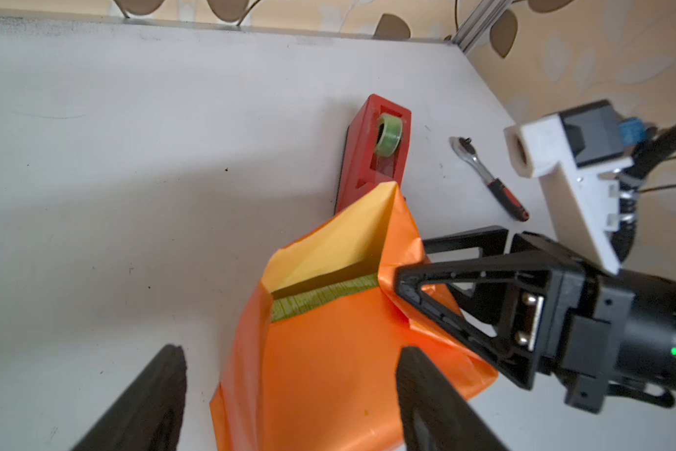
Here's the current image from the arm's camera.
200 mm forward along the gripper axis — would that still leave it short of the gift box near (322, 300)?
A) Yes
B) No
B
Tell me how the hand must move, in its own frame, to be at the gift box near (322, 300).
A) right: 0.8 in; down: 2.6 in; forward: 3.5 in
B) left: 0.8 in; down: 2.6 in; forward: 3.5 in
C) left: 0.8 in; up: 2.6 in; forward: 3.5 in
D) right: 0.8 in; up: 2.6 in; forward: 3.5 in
A
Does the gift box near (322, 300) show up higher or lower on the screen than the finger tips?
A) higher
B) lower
A
